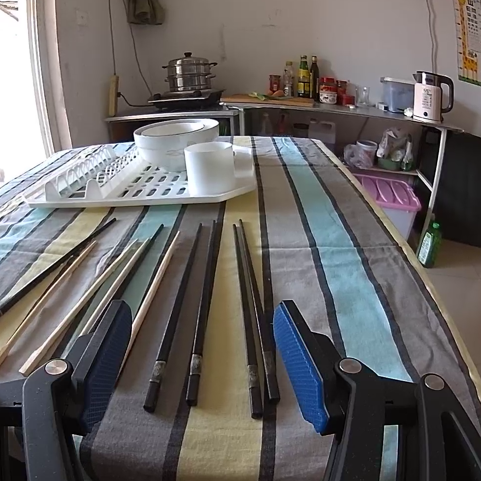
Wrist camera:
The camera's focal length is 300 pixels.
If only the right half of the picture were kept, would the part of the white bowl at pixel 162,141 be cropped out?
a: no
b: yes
b
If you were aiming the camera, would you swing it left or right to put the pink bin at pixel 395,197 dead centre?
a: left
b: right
b
